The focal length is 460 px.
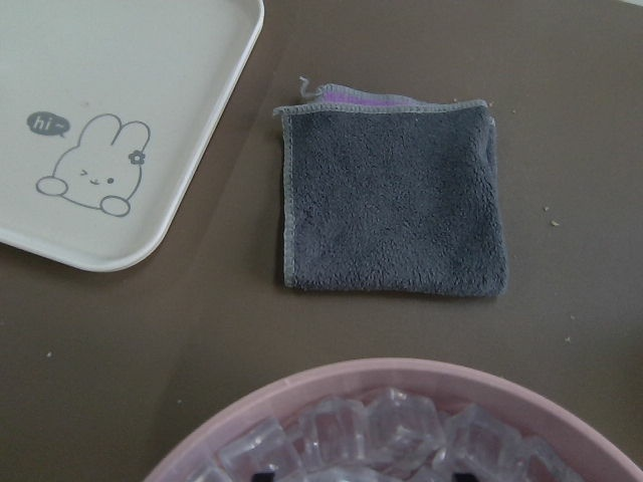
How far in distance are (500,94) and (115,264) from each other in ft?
0.850

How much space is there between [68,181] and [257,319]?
0.470ft

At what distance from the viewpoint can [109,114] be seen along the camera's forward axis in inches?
11.59

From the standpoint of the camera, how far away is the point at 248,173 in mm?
283

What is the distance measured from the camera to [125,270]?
262 millimetres

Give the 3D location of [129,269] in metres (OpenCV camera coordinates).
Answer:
(-0.109, 0.017, 0.262)

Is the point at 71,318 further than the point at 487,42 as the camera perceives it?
No

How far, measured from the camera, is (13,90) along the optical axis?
0.985 feet

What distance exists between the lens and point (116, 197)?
0.275 metres

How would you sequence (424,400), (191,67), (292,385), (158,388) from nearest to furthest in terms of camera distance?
1. (292,385)
2. (424,400)
3. (158,388)
4. (191,67)

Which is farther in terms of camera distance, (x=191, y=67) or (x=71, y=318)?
(x=191, y=67)

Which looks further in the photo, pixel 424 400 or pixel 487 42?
pixel 487 42

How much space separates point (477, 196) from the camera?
0.857ft

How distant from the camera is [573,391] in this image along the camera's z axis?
24.3 cm

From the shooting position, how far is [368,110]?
0.286 meters

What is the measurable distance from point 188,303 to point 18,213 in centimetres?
11.7

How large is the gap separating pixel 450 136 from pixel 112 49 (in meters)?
0.230

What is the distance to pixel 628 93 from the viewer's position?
0.306 m

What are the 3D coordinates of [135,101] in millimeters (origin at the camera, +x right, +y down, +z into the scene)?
(-120, -88, 298)

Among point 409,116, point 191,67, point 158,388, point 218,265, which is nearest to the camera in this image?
point 158,388

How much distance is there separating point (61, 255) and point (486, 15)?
0.316m

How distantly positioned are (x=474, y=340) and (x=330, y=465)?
4.65 inches

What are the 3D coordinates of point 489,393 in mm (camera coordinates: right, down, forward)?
(55, 51, 154)
